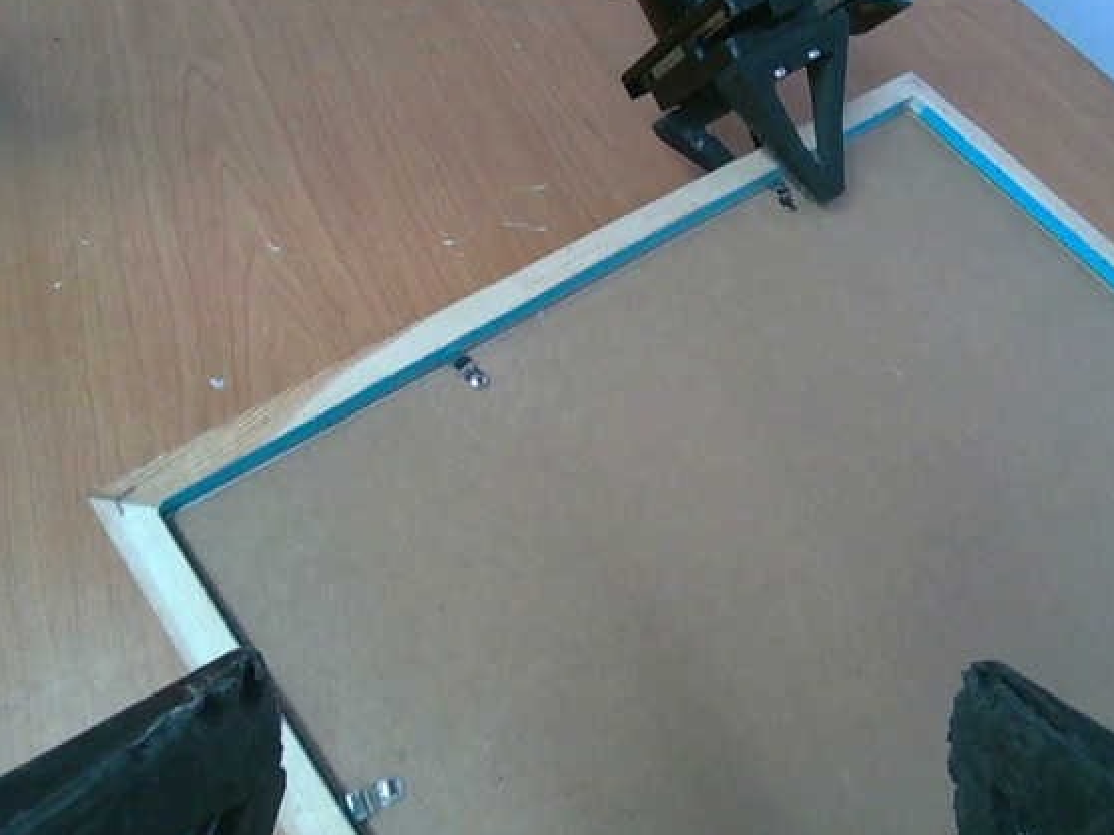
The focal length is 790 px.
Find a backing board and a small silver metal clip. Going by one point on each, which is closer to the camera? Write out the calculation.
Backing board: at (655, 599), depth ≈ 29.5 cm
Small silver metal clip: at (364, 803), depth ≈ 24.7 cm
Compare the depths: 24.7 < 29.5
Closer to the camera: small silver metal clip
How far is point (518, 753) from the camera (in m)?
0.262
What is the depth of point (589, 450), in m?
0.324
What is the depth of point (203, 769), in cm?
8.1
